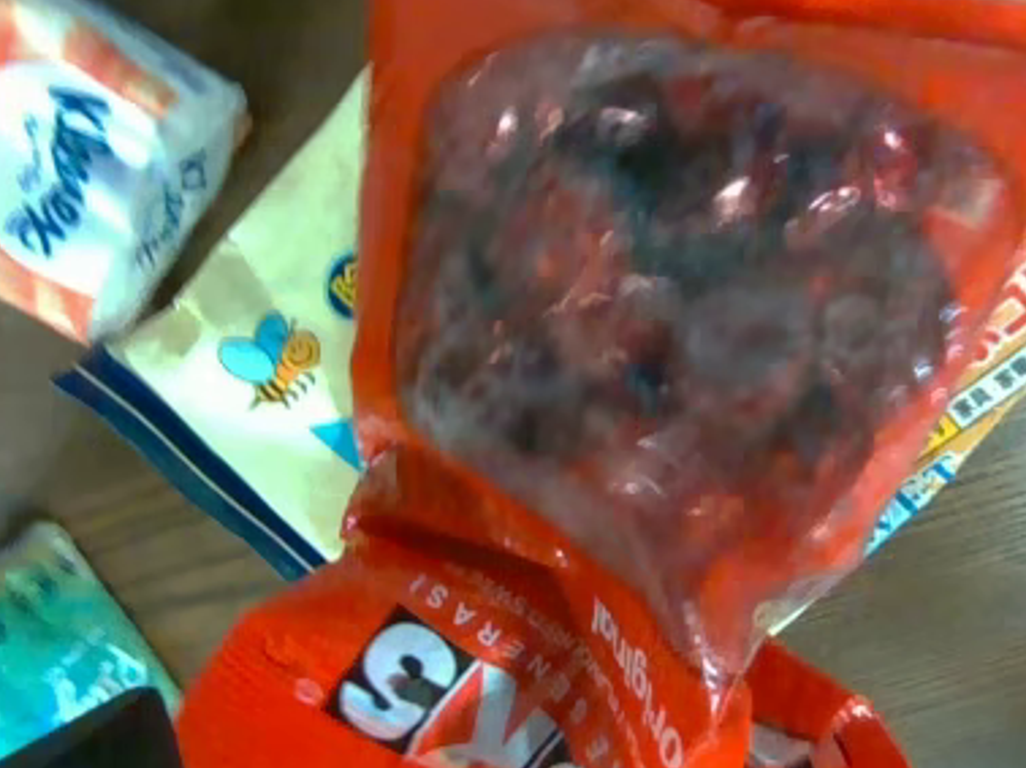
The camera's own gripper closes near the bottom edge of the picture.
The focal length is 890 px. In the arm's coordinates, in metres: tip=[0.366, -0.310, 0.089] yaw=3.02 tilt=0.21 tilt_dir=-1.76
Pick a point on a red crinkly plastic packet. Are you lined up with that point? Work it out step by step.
Red crinkly plastic packet: pixel (533, 728)
Going straight down, the gripper lands at: (605, 471)
Offset right in the image ≈ -0.010 m
Offset up in the image ≈ -0.017 m
Image right, in the arm's axes = (cos(yaw), sin(yaw)) = (cos(3.02), sin(3.02)) = (-0.993, 0.121)
Image up, in the arm's axes = (-sin(yaw), cos(yaw)) = (-0.121, -0.993)
Move = offset right × image right + offset up × image up = -0.010 × (-0.993, 0.121) + (-0.017) × (-0.121, -0.993) = (0.012, 0.016) m
Goal = tip + move = (0.366, -0.310) + (0.012, 0.016) = (0.378, -0.294) m
Length of the move = √(0.012² + 0.016²) = 0.02000 m
Lined up (within 0.02 m)? 0.02000 ≥ 0.02, so no
